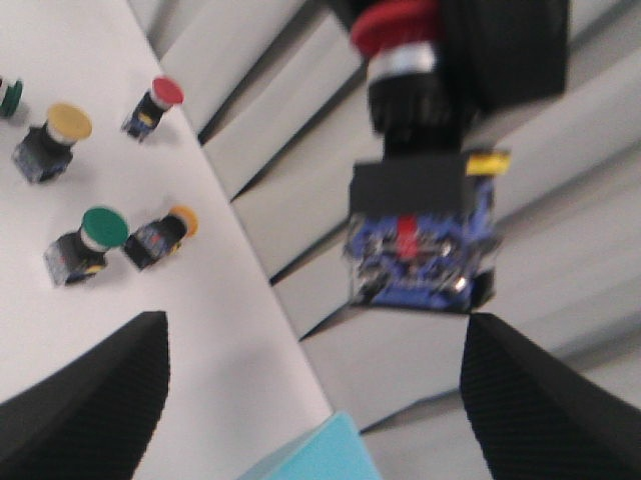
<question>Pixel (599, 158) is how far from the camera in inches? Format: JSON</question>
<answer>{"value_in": 16.7}</answer>
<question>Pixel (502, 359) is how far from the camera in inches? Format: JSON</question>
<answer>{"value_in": 4.0}</answer>
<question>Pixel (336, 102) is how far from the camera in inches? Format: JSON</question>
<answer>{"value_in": 22.1}</answer>
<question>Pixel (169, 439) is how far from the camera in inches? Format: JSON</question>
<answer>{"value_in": 17.0}</answer>
